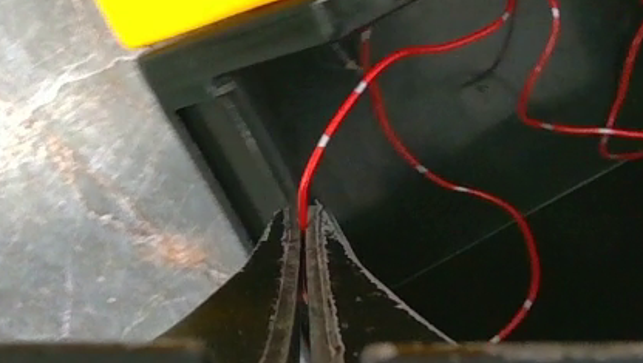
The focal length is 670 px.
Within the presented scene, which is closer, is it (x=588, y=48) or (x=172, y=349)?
(x=172, y=349)

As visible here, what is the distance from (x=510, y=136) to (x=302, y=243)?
123 mm

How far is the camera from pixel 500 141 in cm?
22.2

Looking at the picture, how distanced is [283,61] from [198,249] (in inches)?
2.60

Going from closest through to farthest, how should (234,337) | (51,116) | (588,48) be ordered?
1. (234,337)
2. (51,116)
3. (588,48)

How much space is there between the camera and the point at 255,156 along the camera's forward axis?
0.163 meters

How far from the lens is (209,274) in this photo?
0.714 ft

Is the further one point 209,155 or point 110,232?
point 110,232

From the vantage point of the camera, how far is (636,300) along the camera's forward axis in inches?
6.99

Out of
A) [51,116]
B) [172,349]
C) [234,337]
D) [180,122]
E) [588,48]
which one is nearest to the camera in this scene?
[172,349]

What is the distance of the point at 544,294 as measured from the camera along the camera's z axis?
195 millimetres

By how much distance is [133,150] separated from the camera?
0.201 meters

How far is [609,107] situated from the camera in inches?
8.93

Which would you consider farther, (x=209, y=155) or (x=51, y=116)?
(x=51, y=116)

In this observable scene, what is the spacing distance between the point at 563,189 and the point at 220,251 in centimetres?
11.9

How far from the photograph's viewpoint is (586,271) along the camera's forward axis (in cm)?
19.6

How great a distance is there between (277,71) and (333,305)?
0.121 metres

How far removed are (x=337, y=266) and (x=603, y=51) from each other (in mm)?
157

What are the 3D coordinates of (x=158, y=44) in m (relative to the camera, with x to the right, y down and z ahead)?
(-0.039, -0.033, 0.157)

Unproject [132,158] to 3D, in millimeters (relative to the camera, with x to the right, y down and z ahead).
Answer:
(-57, -7, 202)

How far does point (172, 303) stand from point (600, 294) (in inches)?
5.09

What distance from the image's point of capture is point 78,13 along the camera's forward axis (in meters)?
0.186

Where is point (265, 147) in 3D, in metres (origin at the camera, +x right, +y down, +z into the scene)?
(-0.014, -0.008, 0.161)
